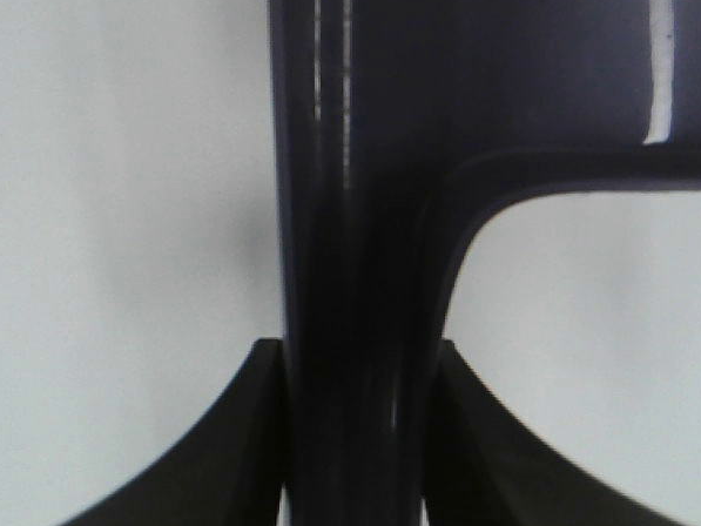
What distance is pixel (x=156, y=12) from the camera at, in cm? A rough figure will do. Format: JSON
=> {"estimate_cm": 16}
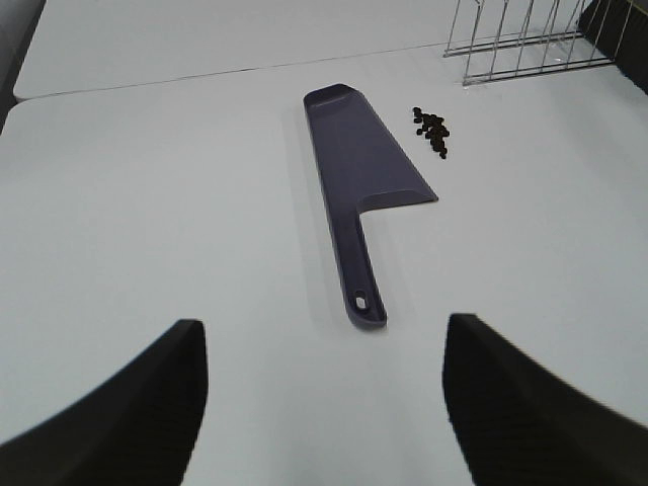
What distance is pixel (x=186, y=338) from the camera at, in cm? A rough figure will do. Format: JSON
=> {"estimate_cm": 10}
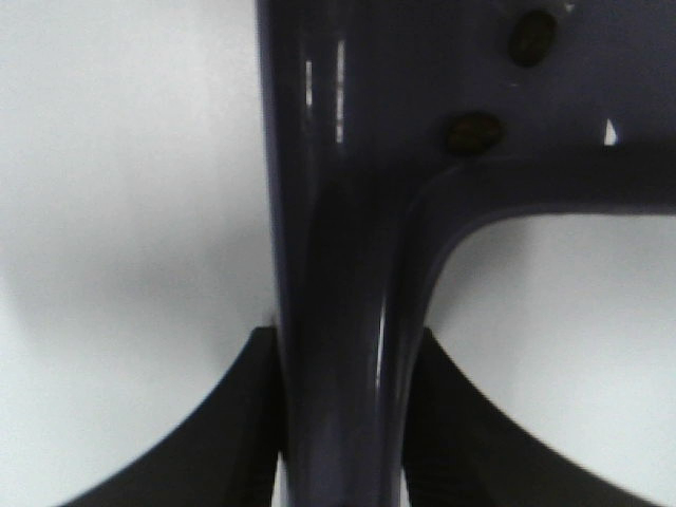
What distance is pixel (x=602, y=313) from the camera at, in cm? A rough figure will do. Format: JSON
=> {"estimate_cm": 13}
